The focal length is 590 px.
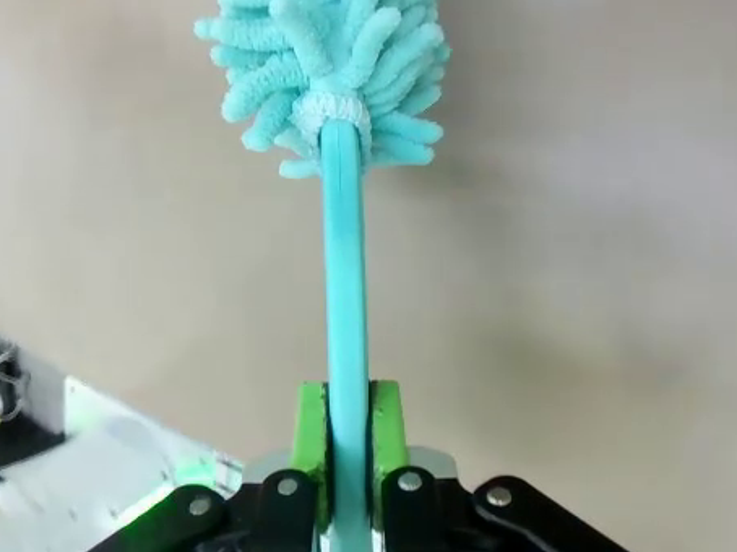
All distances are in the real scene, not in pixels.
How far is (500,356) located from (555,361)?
1.17 inches

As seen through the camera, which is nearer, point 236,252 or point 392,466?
point 392,466

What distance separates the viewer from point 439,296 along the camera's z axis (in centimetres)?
31.3

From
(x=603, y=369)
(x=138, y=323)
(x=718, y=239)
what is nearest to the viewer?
(x=718, y=239)

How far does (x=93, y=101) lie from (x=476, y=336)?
1.075 feet

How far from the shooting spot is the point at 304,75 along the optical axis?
13.9 centimetres

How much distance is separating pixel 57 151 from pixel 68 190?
0.037 meters

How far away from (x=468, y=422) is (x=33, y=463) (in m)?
0.433

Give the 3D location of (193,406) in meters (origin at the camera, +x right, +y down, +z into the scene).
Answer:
(-0.121, 0.093, 0.391)

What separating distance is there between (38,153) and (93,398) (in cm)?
31.6

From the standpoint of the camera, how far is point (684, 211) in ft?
0.845

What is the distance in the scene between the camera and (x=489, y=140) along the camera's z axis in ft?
0.958

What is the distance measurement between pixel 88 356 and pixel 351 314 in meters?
0.373

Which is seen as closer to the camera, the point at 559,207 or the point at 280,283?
the point at 559,207

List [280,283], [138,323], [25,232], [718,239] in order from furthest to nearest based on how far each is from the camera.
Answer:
[25,232]
[138,323]
[280,283]
[718,239]

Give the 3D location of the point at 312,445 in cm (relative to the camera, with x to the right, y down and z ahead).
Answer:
(-1.2, 3.6, 12.2)

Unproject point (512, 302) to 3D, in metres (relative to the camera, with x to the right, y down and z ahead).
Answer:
(0.075, 0.014, 0.298)

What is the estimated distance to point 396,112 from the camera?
0.513 feet

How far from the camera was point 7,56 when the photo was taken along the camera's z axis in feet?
1.448

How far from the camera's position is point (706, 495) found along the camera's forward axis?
0.263 metres

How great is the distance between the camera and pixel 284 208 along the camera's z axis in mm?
344

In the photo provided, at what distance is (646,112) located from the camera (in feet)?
0.848

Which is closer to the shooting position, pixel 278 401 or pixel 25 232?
pixel 278 401
